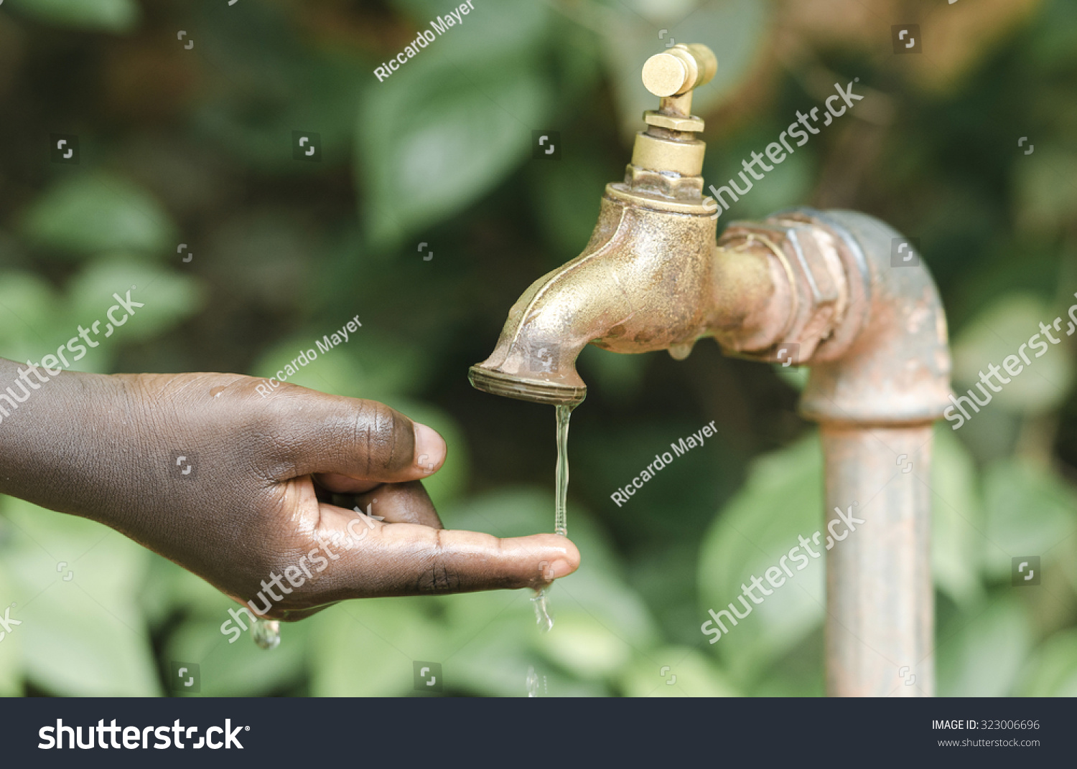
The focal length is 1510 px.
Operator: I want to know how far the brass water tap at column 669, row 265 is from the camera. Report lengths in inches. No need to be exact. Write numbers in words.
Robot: thirteen inches
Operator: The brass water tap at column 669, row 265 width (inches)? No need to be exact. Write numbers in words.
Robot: three inches
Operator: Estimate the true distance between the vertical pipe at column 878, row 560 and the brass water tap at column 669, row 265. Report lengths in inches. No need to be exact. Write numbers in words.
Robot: four inches
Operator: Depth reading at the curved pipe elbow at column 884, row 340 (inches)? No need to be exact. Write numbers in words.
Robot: fifteen inches
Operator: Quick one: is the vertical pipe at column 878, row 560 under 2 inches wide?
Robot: yep
